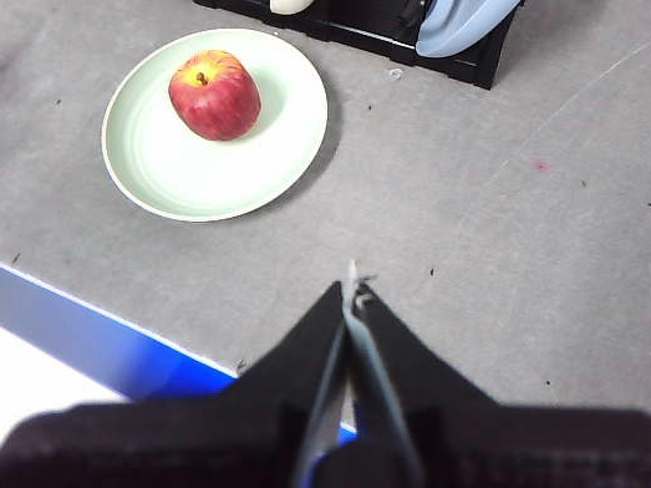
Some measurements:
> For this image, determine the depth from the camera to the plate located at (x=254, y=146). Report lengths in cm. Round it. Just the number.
50
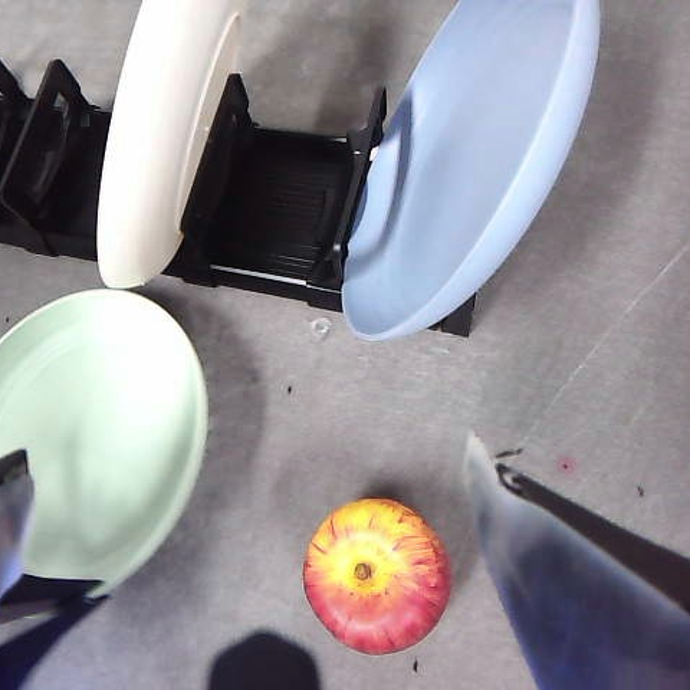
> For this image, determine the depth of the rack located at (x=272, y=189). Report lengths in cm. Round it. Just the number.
44
